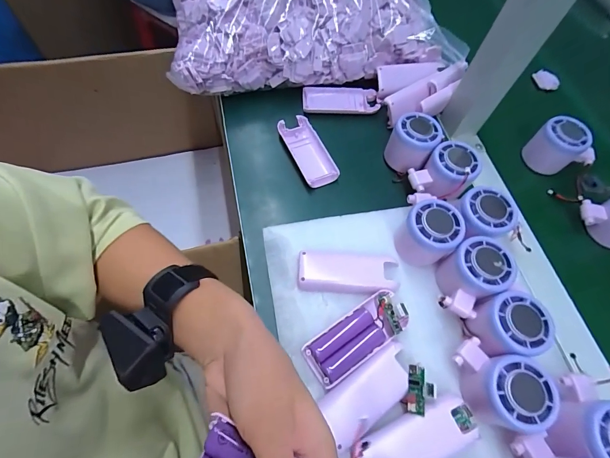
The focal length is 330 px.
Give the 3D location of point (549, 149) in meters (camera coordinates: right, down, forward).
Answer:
(0.308, -0.100, 0.419)

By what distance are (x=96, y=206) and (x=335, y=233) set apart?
0.234 m

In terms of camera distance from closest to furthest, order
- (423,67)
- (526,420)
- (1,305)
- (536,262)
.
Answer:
(1,305) → (526,420) → (536,262) → (423,67)

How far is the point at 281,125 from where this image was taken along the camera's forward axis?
0.437 metres

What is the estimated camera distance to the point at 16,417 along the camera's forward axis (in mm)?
194

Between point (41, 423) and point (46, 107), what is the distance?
66.9cm

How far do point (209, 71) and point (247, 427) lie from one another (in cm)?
39.4

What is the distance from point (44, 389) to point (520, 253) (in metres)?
0.451

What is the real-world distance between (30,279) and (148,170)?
0.681m

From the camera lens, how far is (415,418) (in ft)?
0.934

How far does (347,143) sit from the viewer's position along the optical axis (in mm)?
458

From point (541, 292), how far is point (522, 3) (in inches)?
11.58

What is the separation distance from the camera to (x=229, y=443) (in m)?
0.191

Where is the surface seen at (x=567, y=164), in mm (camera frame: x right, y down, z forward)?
(338, -82, 428)

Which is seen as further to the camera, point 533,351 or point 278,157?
point 278,157

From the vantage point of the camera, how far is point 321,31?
0.432 m

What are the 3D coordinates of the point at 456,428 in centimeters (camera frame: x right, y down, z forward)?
(12.7, 16.7, 27.9)

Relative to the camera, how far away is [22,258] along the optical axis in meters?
0.226

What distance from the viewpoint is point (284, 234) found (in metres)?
0.375

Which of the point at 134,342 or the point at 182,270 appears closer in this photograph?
the point at 134,342

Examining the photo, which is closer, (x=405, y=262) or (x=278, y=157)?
(x=405, y=262)

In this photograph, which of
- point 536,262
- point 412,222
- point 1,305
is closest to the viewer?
point 1,305

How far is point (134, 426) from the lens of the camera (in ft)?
1.032
